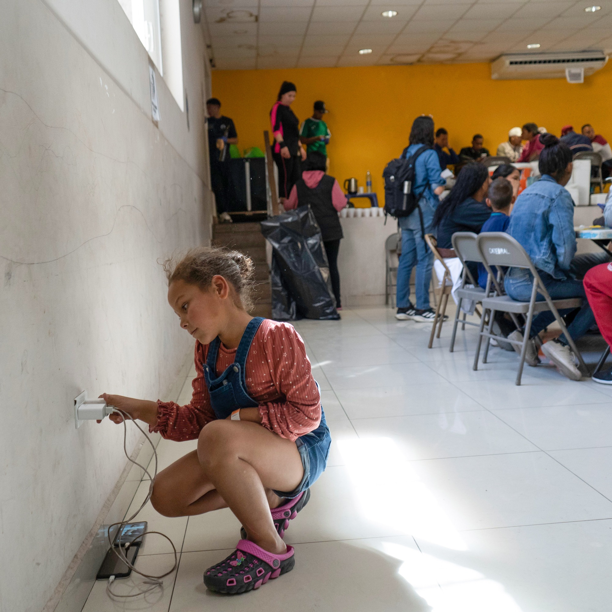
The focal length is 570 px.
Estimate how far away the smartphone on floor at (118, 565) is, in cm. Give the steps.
Edge pixels: (96, 579), (138, 545)
True size ≈ 12.4 cm
Apparent size = √((138 − 96)² + (579 − 545)²) = 54 px
Distance from the camera = focal length × true size / apparent size = 570 × 12.4 / 54 = 130.9 cm
